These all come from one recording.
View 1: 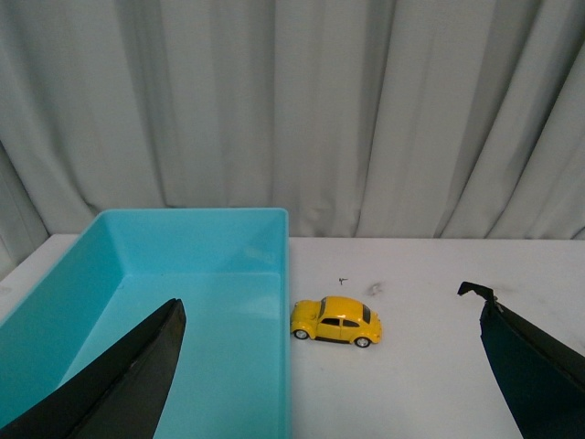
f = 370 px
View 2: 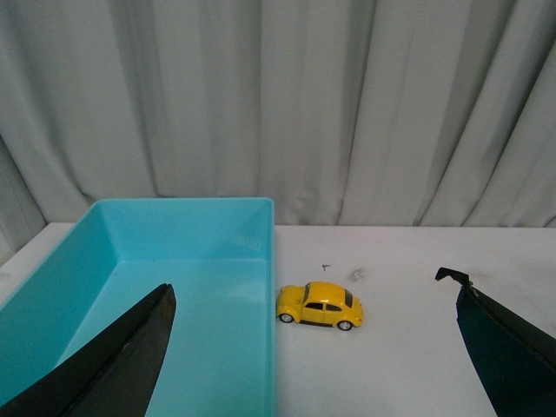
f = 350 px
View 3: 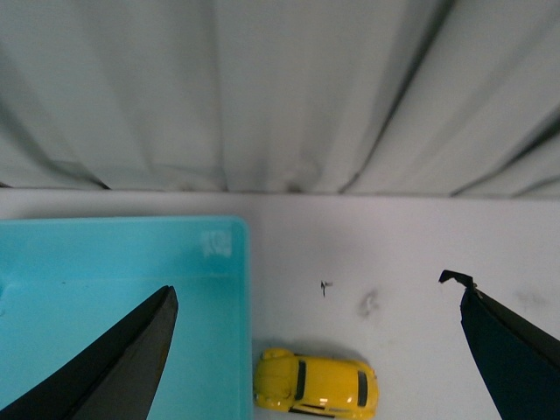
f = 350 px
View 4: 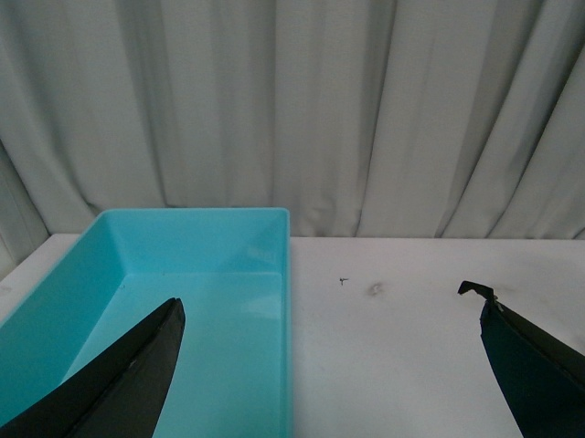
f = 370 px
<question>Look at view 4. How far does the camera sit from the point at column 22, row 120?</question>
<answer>18.7 inches from the camera.</answer>
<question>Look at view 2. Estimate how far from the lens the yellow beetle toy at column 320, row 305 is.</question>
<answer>Estimated at 15.9 inches.</answer>
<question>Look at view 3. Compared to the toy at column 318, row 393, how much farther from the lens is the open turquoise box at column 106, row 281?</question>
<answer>By about 2.7 inches.</answer>
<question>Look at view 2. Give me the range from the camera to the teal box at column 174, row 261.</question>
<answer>The teal box at column 174, row 261 sits about 20.4 inches away.</answer>
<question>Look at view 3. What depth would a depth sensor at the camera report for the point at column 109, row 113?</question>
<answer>Around 10.0 inches.</answer>
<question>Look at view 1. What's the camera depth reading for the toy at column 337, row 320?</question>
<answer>Its depth is about 15.9 inches.</answer>
